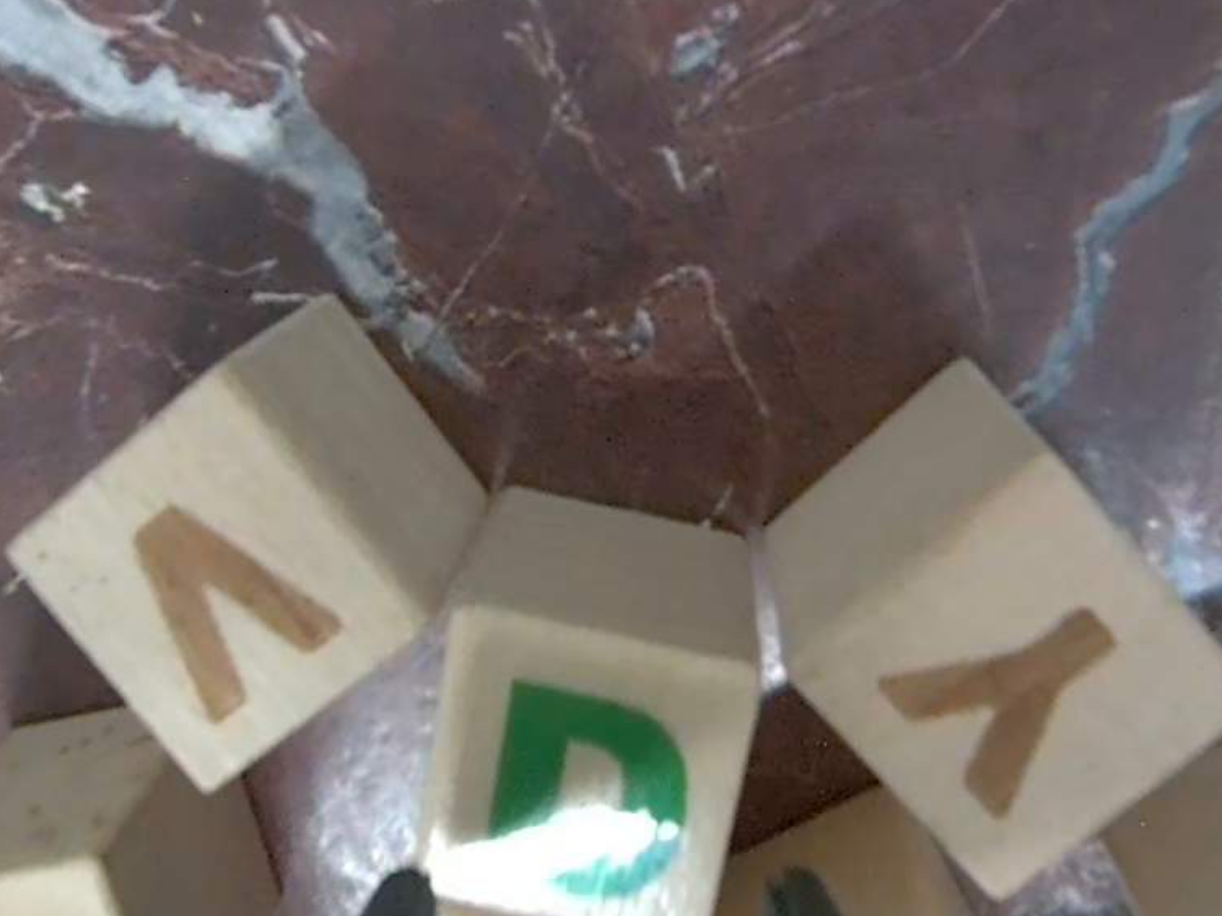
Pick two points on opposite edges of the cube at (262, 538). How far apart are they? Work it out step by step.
Actual size ≈ 2.9 cm
Edge pixels: (159, 413), (370, 670)
Size in the image = √((370 - 159)² + (670 - 413)²) = 333 px
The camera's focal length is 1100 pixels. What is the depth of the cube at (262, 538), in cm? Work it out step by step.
Distance from the camera = focal length · actual size / size in the image = 1100 · 2.9 / 333 = 9.6 cm
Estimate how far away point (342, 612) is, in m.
0.102
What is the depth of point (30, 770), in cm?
13.0
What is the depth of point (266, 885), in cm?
14.0
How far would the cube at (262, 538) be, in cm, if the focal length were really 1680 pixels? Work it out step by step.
Distance from the camera = focal length · actual size / size in the image = 1680 · 2.9 / 333 = 14.6 cm
